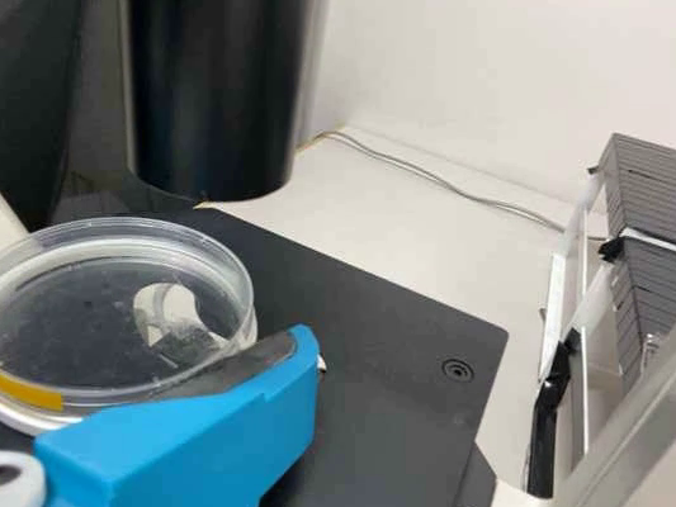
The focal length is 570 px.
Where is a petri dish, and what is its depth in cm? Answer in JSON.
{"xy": [94, 314], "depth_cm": 20.1}
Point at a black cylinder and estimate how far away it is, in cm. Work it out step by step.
Position in the image: (213, 36)
Edge pixels: (126, 83), (298, 83)
Size in the image = 298 − 126 = 172 px
Physical size ≈ 4.1 cm
Distance = focal length × physical size / size in the image = 570 × 4.1 / 172 = 13.6 cm
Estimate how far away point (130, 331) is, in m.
0.197
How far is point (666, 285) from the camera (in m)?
0.378
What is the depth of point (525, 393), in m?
0.478
